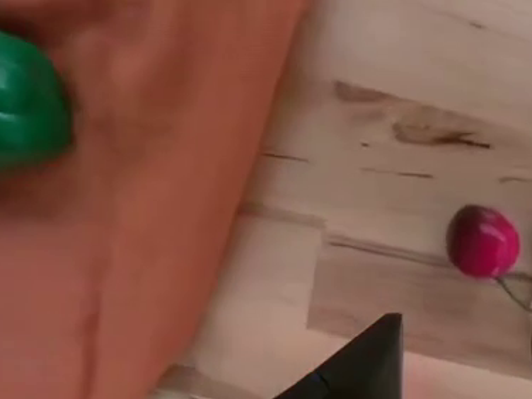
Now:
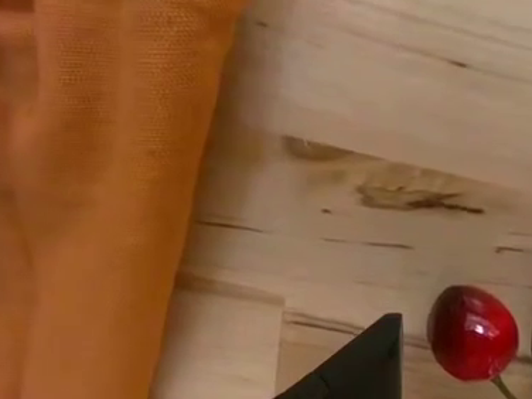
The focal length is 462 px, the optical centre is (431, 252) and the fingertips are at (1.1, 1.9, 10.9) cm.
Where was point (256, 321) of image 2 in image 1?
[300, 243]
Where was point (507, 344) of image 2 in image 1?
[510, 252]
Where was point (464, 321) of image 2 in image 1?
[476, 233]
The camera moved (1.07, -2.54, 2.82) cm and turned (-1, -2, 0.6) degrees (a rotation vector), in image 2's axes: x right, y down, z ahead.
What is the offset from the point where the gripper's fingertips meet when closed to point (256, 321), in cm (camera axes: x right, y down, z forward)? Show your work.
Same point in image 1: (300, 243)
Lens distortion: small
With the camera's turn undone = (300, 243) rotated by (1, 2, -0.6) degrees = (317, 236)
Parallax in y = 236 - 321 = -85 px
Pixels from centre = 236 - 252 = -16 px
Depth = (focal length × move down - pixels from centre × move ahead) / parallax = (462 × (-2.54) - (-16) × 2.82) / (-85) = (-1173.48 - (-45.12)) / (-85) = -1128.36 / (-85) = 13.3 cm
Right of the camera = (x - centre x) × depth / focal length = (256 - 431) × 13.3 / 462 = -5.0 cm
Down from the camera = (y - centre y) × depth / focal length = (321 - 252) × 13.3 / 462 = 2.0 cm
Offset = (right, down, depth) - fingertips = (-5.0, 2.0, 13.3) - (1.1, 1.9, 10.9) = (-6.1, 0.1, 2.4) cm
Is that point where the fingertips would close? no
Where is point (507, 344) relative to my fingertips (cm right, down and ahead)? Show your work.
Same point in image 1: (510, 252)
Lens distortion: small
With the camera's turn undone = (510, 252) rotated by (1, 2, -0.6) degrees = (527, 243)
Parallax in y = 243 - 344 = -101 px
Pixels from centre = 243 - 252 = -9 px
Depth = (focal length × move down - pixels from centre × move ahead) / parallax = (462 × (-2.54) - (-9) × 2.82) / (-101) = (-1173.48 - (-25.38)) / (-101) = -1148.1 / (-101) = 11.4 cm
Right of the camera = (x - centre x) × depth / focal length = (507 - 431) × 11.4 / 462 = 1.9 cm
Down from the camera = (y - centre y) × depth / focal length = (344 - 252) × 11.4 / 462 = 2.3 cm
Offset = (right, down, depth) - fingertips = (1.9, 2.3, 11.4) - (1.1, 1.9, 10.9) = (0.8, 0.4, 0.5) cm
Is that point where the fingertips would close? yes
